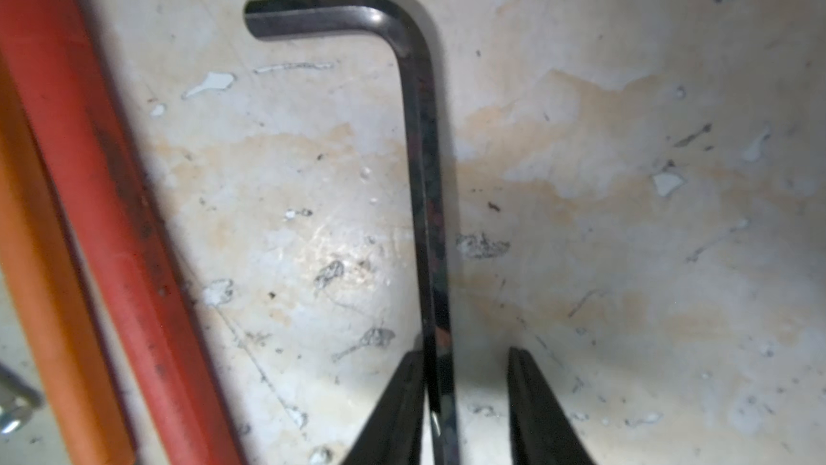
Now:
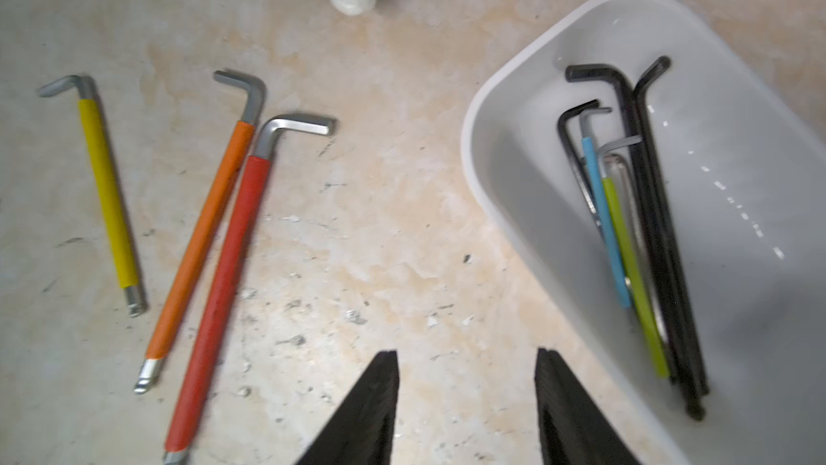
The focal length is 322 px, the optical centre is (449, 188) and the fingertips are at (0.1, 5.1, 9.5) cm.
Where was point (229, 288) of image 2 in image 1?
[167, 296]
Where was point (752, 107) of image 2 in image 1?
out of view
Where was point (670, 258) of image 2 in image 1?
out of view
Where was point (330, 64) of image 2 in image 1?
out of view
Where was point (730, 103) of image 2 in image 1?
out of view
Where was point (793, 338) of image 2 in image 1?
out of view
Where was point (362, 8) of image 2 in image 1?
out of view
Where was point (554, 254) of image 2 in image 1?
out of view
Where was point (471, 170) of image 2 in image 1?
out of view
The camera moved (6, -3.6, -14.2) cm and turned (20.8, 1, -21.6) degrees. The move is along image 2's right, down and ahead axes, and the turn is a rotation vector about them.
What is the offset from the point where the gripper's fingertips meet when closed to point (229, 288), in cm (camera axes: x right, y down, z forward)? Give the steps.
In image 1: (167, 296)
Lens distortion: small
Corrected for the turn = (167, 296) rotated by (-20.8, -1, 21.6) degrees = (69, 306)
Disparity in x = 69 − 229 = -160 px
Pixels from centre = 69 − 449 = -380 px
Depth = (focal length × move right − pixels from centre × move ahead) / disparity = (322 × 6 − (-380) × (-14.2)) / (-160) = (1932 − 5396) / (-160) = -3464 / (-160) = 21.6 cm
Right of the camera ≈ -14.8 cm
Down from the camera ≈ 6.3 cm
Offset = (right, down, depth) − fingertips = (-14.8, 6.3, 21.6) − (0.1, 5.1, 9.5) = (-14.9, 1.2, 12.1) cm
If I closed now, would that point be between the fingertips? no
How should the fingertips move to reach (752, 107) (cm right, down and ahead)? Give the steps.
In image 1: out of view, so can't triangulate
Depth ≈ 18.3 cm
Right of the camera ≈ 17.3 cm
Down from the camera ≈ -4.3 cm
Offset = (right, down, depth) − fingertips = (17.3, -4.3, 18.3) − (0.1, 5.1, 9.5) = (17.2, -9.4, 8.8) cm
If I closed now, would that point be between the fingertips? no
